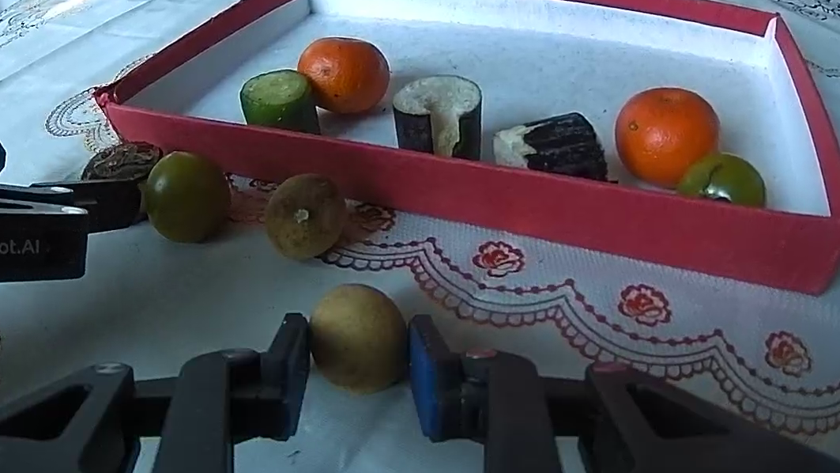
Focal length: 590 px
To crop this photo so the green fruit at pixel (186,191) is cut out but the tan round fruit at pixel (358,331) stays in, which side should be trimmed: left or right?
Left.

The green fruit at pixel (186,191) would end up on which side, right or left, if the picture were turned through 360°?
Left.

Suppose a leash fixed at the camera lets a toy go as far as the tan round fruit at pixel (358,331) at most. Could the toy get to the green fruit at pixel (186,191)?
No.

